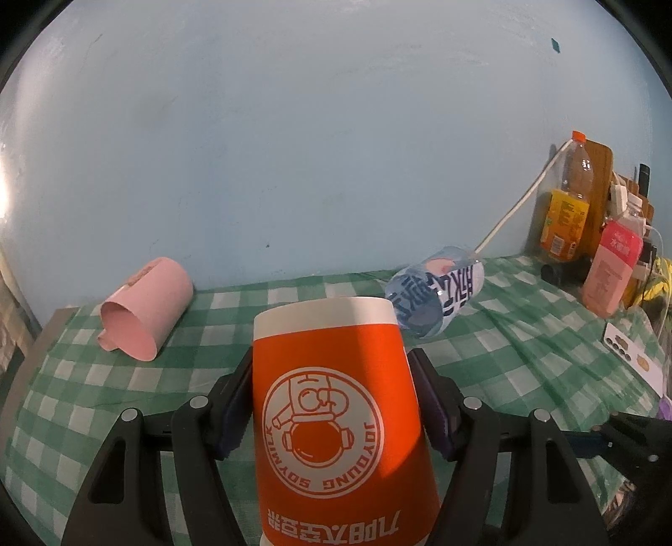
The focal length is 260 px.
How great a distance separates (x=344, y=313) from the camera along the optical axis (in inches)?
3.20

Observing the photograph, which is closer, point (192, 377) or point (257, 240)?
point (192, 377)

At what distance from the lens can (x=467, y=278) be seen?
23.2 centimetres

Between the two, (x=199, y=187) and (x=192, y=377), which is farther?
(x=199, y=187)

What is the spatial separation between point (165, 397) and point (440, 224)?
1.274ft

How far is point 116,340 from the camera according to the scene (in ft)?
0.63

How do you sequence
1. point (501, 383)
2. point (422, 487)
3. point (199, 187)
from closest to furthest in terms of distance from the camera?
point (422, 487) < point (501, 383) < point (199, 187)

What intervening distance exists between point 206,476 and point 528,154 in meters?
0.52

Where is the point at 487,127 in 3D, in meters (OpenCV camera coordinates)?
(0.220, -0.222, 0.271)

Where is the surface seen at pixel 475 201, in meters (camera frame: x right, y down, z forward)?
(0.212, -0.122, 0.333)

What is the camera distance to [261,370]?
0.267ft

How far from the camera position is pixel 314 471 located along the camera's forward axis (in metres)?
0.06

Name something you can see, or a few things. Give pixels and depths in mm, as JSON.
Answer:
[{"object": "green checked tablecloth", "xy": [504, 357], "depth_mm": 209}, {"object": "pale blue wall", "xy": [315, 147], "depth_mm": 256}]

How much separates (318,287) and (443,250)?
15.4cm

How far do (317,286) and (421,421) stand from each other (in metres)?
0.25

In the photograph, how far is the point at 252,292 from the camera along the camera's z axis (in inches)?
12.08

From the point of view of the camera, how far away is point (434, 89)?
0.773 feet

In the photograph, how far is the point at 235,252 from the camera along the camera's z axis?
0.987ft
